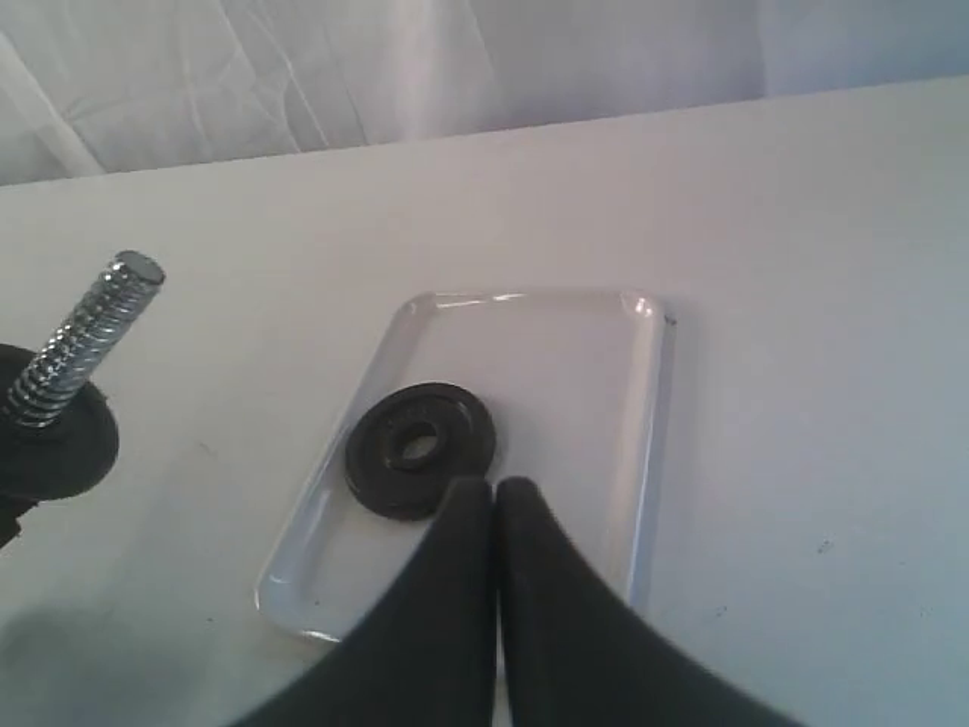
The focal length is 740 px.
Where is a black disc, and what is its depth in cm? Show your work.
Location: (429, 435)
Opposite edges: (355, 496), (480, 401)
Size in pixels = √((480 - 355)² + (496 - 401)²) = 157 px
Real size ≈ 9.0 cm
Distance = focal length · real size / size in pixels = 740 · 9.0 / 157 = 42.4 cm
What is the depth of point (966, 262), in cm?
47.1
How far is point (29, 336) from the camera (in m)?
0.63
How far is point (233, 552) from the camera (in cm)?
42.3
